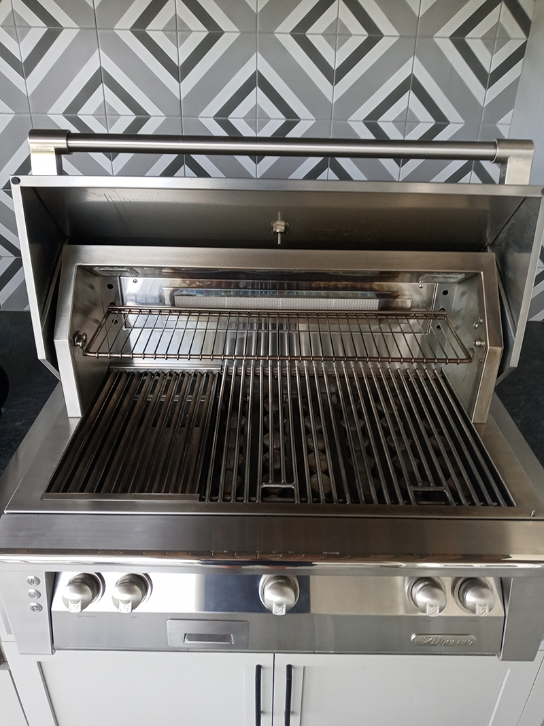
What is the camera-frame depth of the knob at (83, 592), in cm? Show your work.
Opposite edges: (64, 605), (98, 576)
Actual span parallel to the image plane ≈ 8.0 cm
Span in the image = √((98 - 64)² + (605 - 576)²) = 45 px
Focal length ≈ 590 px
Depth = focal length · actual span / span in the image = 590 · 8.0 / 45 = 104.9 cm
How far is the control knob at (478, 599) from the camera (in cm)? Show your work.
Opposite edges: (476, 577), (476, 615)
Actual span parallel to the image plane ≈ 6.8 cm
Span in the image = 615 - 577 = 38 px
Depth = focal length · actual span / span in the image = 590 · 6.8 / 38 = 105.6 cm
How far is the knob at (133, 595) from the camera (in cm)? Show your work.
Opposite edges: (130, 573), (130, 612)
Actual span parallel to the image plane ≈ 7.0 cm
Span in the image = 612 - 573 = 39 px
Depth = focal length · actual span / span in the image = 590 · 7.0 / 39 = 105.9 cm
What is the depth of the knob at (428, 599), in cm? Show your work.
Opposite edges: (428, 577), (428, 615)
Actual span parallel to the image plane ≈ 6.9 cm
Span in the image = 615 - 577 = 38 px
Depth = focal length · actual span / span in the image = 590 · 6.9 / 38 = 107.1 cm
